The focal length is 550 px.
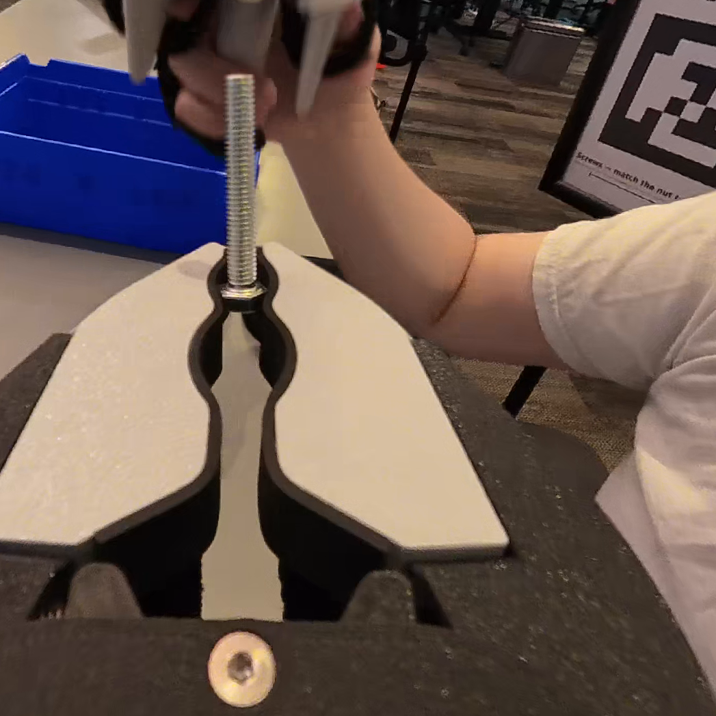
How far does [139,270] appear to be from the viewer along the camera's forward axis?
47.8 cm

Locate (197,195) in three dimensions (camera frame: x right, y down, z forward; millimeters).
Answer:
(-144, -145, 454)

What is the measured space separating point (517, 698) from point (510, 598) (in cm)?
1.2

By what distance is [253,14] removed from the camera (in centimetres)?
20.3

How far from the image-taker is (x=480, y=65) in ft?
13.760

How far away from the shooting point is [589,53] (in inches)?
197.07

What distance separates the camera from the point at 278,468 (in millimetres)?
75

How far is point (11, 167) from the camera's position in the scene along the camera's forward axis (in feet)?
1.378

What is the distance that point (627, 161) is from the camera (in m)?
0.740

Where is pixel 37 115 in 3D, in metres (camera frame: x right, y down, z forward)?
(-0.385, -0.292, 0.566)

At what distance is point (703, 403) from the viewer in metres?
0.355

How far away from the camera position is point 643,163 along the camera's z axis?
0.728 m

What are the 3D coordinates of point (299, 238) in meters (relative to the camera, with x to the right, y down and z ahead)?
(-0.069, -0.135, 0.591)
